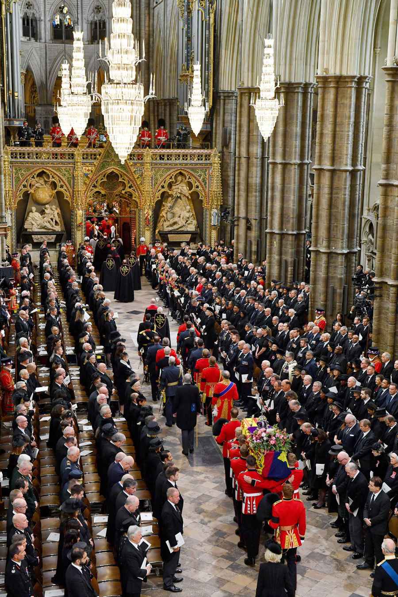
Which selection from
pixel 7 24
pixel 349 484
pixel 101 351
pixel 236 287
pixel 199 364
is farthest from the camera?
pixel 7 24

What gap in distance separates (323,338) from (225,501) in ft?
16.3

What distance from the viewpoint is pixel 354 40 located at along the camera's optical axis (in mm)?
18781

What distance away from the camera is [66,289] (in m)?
22.4

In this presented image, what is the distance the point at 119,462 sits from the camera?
963 centimetres

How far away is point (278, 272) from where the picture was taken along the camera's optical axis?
2458 cm

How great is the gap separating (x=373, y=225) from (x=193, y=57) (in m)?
11.7

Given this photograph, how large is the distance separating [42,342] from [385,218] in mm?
8601

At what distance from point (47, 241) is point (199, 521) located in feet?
69.7

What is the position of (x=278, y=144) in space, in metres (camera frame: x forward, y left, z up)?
(23.91, -2.52, 4.85)

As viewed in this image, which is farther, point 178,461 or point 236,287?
point 236,287

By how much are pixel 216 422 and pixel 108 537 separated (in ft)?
8.44

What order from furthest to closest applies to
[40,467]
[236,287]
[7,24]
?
[7,24], [236,287], [40,467]

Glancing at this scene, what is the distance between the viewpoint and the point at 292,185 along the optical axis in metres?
24.0

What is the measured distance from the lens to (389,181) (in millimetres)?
15164

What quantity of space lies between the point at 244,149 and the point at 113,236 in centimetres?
605

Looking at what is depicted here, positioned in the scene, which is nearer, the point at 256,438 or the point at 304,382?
the point at 256,438

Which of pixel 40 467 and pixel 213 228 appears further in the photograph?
pixel 213 228

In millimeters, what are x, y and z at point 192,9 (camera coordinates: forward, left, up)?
(31312, 265, 11971)

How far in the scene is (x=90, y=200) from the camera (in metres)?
29.9

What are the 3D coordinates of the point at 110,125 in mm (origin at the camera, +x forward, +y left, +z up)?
(15266, 1779, 3482)

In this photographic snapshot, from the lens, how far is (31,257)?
29.7 m

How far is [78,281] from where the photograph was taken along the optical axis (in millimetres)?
25953
